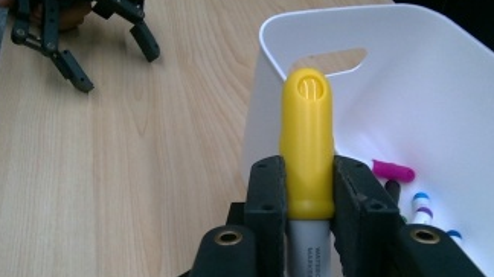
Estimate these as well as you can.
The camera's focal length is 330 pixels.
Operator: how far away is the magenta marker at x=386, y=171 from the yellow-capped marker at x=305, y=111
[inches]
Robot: About 9.4 in.
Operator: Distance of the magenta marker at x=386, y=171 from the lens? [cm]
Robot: About 32.9 cm.
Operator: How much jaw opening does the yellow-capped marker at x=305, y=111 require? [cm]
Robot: About 1.8 cm.
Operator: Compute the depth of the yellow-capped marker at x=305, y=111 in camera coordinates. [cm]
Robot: About 11.4 cm.
